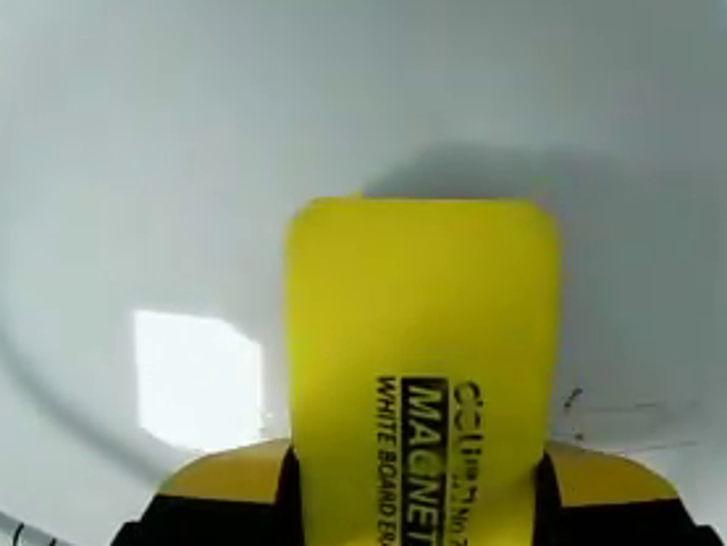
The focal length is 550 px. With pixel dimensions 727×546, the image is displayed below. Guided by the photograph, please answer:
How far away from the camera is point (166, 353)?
0.467 feet

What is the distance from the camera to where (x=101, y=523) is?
0.151 metres

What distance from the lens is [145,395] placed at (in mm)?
144

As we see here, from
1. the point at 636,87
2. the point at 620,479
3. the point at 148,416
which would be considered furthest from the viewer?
the point at 148,416

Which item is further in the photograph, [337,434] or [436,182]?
[436,182]

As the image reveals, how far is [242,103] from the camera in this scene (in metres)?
0.135

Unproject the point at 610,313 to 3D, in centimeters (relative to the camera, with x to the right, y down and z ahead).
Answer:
(5.9, 1.1, 12.5)

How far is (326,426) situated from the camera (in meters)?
0.093

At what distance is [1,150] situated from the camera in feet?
0.486

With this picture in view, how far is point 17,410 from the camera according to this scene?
0.153m

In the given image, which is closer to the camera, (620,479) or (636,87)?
(620,479)

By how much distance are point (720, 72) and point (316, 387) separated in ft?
0.411

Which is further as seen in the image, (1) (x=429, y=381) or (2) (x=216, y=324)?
(2) (x=216, y=324)

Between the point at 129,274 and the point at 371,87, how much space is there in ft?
0.267

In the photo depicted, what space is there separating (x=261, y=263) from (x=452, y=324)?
63 mm

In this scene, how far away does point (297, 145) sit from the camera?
0.133 metres

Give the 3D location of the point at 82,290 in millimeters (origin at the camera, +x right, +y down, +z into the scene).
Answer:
(-81, 7, 145)

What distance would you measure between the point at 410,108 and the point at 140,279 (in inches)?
3.32

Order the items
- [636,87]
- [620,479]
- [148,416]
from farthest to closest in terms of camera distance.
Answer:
[148,416]
[636,87]
[620,479]

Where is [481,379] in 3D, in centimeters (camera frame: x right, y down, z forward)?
(1.9, 1.8, 9.0)

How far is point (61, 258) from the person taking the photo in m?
0.146

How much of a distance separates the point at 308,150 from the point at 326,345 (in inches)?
2.32

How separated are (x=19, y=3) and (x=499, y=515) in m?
0.201
